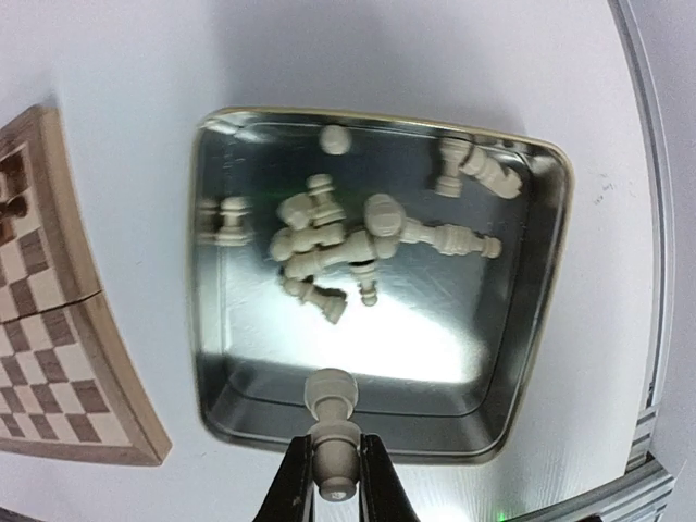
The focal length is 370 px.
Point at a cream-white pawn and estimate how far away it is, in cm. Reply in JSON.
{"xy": [332, 305], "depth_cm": 21.1}
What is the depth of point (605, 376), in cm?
23.4
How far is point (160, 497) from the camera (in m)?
0.284
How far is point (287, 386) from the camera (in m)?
0.242
